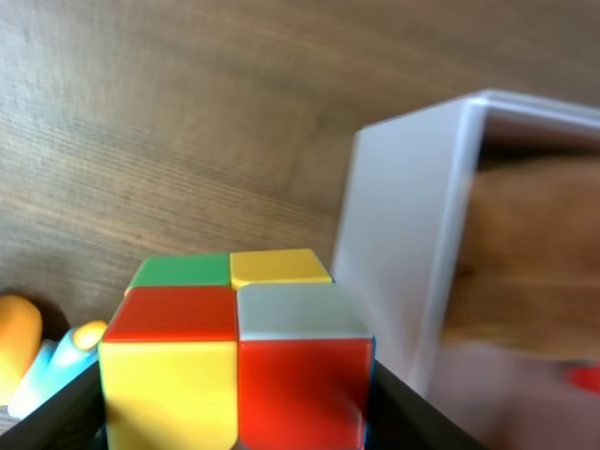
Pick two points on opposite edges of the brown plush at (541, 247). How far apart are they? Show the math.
Actual size: about 7.8 cm
Endpoints: (541, 159), (541, 355)
Size in the image = 355 - 159 = 196 px
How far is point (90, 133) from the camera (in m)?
0.20
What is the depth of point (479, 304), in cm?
15.4
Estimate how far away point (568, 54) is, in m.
0.22
